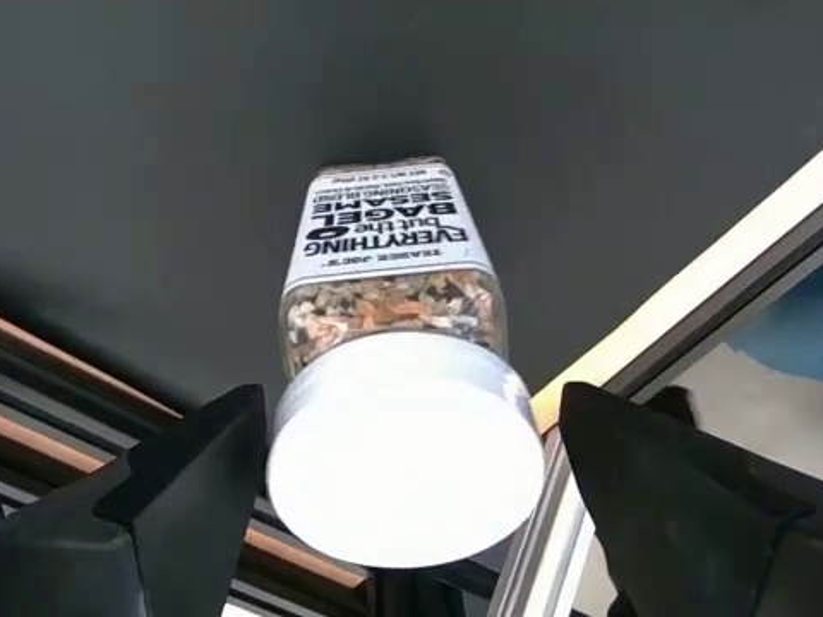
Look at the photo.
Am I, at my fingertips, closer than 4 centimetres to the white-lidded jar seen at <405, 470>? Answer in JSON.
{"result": true}
